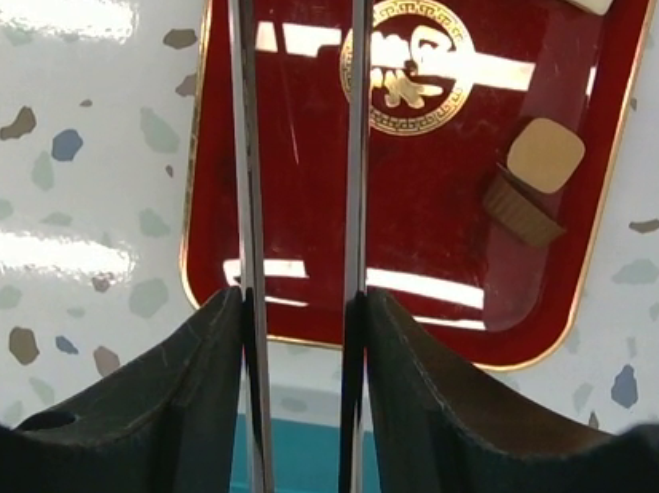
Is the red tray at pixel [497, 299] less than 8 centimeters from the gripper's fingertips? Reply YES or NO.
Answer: NO
